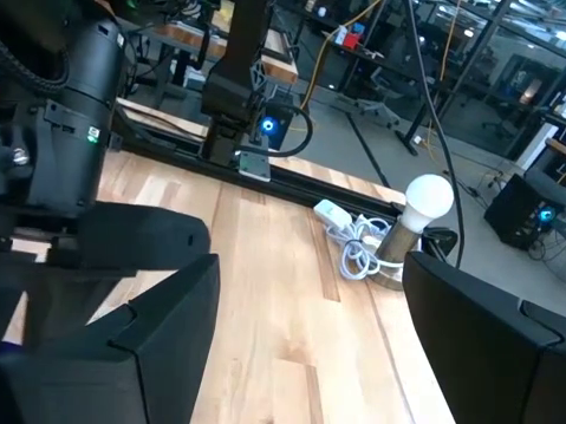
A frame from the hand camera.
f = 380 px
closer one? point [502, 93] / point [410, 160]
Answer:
point [410, 160]
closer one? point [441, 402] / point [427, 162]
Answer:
point [441, 402]
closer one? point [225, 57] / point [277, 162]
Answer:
point [225, 57]
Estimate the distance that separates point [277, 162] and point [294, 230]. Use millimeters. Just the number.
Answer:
189
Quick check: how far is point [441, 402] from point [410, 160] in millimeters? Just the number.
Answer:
3879
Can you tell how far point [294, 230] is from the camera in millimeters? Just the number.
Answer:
548
